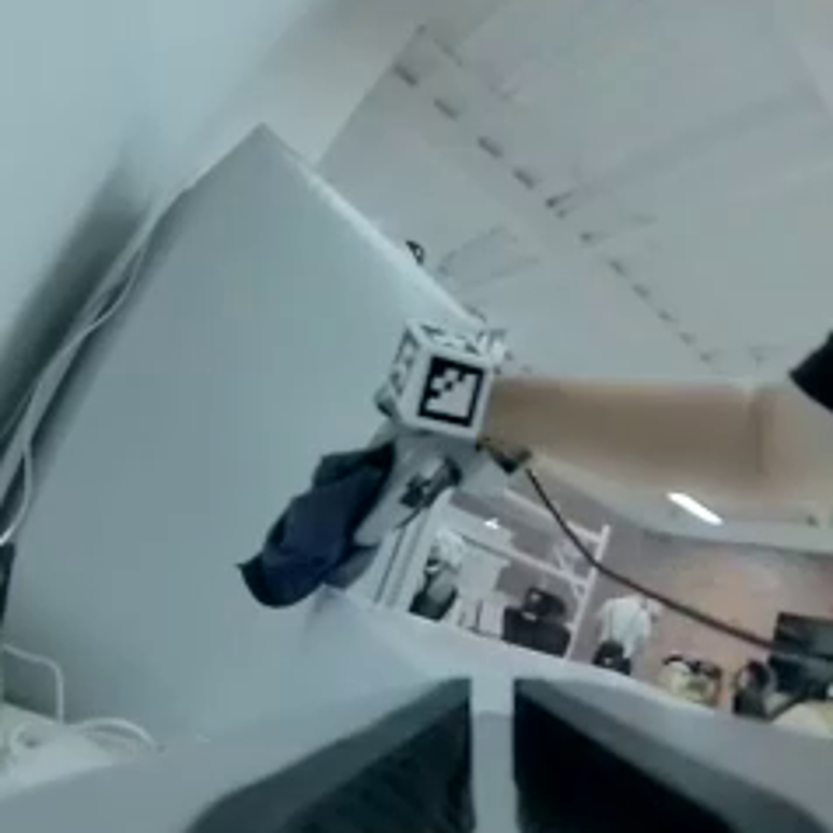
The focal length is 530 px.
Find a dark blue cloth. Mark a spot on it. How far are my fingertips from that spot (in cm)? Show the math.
Where the fingertips would meet: at (498, 662), depth ≈ 11.0 cm
Dark blue cloth: at (313, 551), depth ≈ 43.1 cm
Ahead = object depth - fingertip depth = 43.1 - 11.0 = 32.1 cm
Right of the fingertips ≈ -13.4 cm
Down from the fingertips ≈ 5.8 cm
Straight-line distance = √(ahead² + right² + down²) = √(32.1² + (-13.4)² + 5.8²) = 35.3 cm
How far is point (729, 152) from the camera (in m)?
2.368
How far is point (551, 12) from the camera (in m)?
1.878
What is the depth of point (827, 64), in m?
1.562
